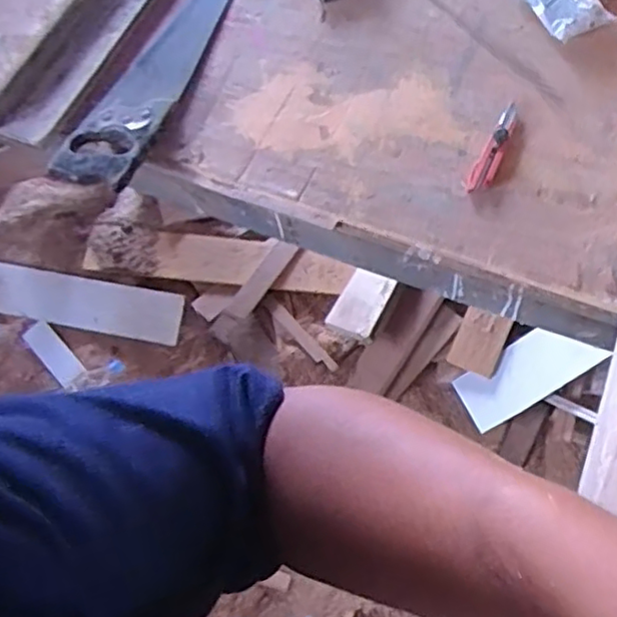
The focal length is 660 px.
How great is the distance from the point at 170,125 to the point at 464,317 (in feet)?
2.799

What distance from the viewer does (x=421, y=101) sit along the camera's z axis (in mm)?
987

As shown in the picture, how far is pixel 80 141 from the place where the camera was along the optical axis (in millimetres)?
1037

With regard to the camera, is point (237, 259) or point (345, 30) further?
point (237, 259)

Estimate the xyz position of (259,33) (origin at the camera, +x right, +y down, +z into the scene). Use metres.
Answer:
(-0.076, -0.456, 1.112)

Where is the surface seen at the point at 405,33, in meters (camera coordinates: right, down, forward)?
(0.159, -0.446, 1.058)

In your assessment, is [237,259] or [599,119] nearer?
[599,119]

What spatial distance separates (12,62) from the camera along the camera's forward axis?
1142 millimetres

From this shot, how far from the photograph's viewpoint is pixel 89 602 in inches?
10.21

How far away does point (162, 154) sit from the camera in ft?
3.322

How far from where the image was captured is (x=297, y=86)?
1.030 m

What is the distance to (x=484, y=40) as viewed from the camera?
3.437ft

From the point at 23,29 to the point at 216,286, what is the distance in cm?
77.0

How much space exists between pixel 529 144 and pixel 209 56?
0.531 meters

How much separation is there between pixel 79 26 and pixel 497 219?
752 mm

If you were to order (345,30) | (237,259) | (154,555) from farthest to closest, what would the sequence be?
(237,259) → (345,30) → (154,555)

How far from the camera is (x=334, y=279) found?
5.751 ft

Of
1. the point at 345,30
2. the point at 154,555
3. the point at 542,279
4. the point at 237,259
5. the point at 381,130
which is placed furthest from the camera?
the point at 237,259

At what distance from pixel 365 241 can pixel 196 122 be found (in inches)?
12.87

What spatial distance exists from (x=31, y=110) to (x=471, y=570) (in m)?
1.074

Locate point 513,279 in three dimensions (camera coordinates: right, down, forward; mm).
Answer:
(273, -38, 848)

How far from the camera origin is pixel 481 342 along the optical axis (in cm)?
156.4

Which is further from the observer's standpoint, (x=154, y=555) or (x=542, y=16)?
(x=542, y=16)
